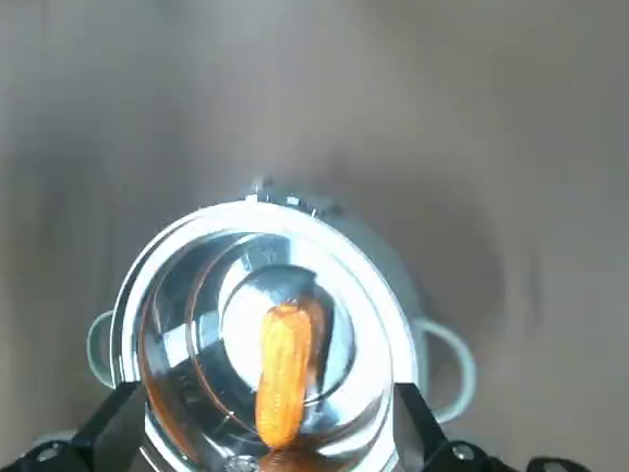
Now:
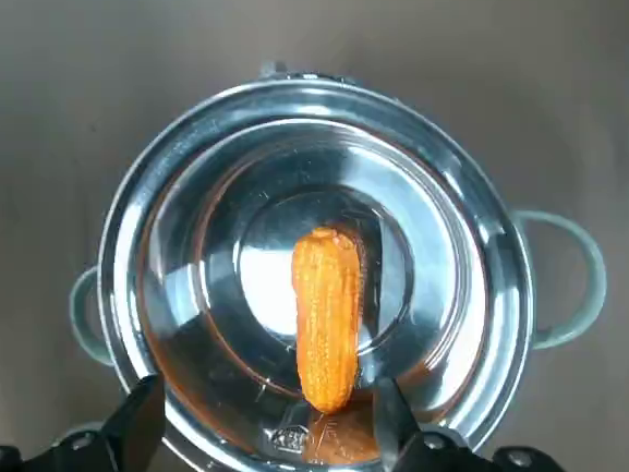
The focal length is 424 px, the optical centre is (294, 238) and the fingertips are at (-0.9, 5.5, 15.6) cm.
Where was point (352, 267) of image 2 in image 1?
[305, 338]
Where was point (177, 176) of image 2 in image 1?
[177, 257]
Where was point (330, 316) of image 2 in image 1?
[283, 374]
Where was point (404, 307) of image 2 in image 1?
[346, 373]
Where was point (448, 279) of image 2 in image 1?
[380, 358]
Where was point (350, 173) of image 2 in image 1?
[315, 263]
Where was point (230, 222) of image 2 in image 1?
[218, 287]
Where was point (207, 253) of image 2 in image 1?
[198, 309]
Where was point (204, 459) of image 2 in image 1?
[168, 469]
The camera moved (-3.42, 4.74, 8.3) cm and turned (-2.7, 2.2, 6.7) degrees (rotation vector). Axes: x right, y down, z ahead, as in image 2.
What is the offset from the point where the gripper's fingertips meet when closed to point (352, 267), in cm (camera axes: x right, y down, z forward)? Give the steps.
In image 1: (305, 338)
Lens distortion: small
Corrected for the turn = (305, 338) rotated by (2.7, -2.2, -6.7) degrees = (299, 316)
Disparity in x = 299 − 352 = -53 px
Pixels from centre = 299 − 294 = 5 px
Depth = (focal length × move right − pixels from centre × move ahead) ÷ disparity = (424 × (-3.42) − 5 × 8.3) ÷ (-53) = (-1450.08 − 41.5) ÷ (-53) = -1491.58 ÷ (-53) = 28.1 cm
Right of the camera = (x − centre x) × depth ÷ focal length = (352 − 294) × 28.1 ÷ 424 = 3.8 cm
Down from the camera = (y − centre y) × depth ÷ focal length = (267 − 238) × 28.1 ÷ 424 = 1.9 cm
From the fingertips = (right, down, depth) − fingertips = (3.8, 1.9, 28.1) − (-0.9, 5.5, 15.6) = (4.7, -3.6, 12.5) cm
Is that point where the fingertips would close? no
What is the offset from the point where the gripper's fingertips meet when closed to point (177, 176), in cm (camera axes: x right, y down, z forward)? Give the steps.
In image 1: (177, 257)
Lens distortion: small
Corrected for the turn = (177, 257) rotated by (2.7, -2.2, -6.7) degrees = (161, 252)
Disparity in y = 252 − 176 = 76 px
Pixels from centre = 252 − 238 = 14 px
Depth = (focal length × move down − pixels from centre × move ahead) ÷ disparity = (424 × 4.74 − 14 × 8.3) ÷ 76 = (2009.76 − 116.2) ÷ 76 = 1893.56 ÷ 76 = 24.9 cm
Right of the camera = (x − centre x) × depth ÷ focal length = (177 − 294) × 24.9 ÷ 424 = -6.9 cm
Down from the camera = (y − centre y) × depth ÷ focal length = (176 − 238) × 24.9 ÷ 424 = -3.6 cm
From the fingertips = (right, down, depth) − fingertips = (-6.9, -3.6, 24.9) − (-0.9, 5.5, 15.6) = (-6.0, -9.1, 9.3) cm
Is that point where the fingertips would close? no
